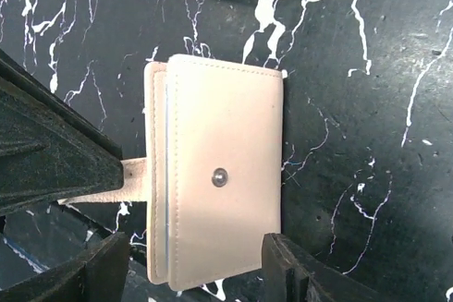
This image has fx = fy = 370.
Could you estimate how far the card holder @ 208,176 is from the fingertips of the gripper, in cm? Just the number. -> 3.3
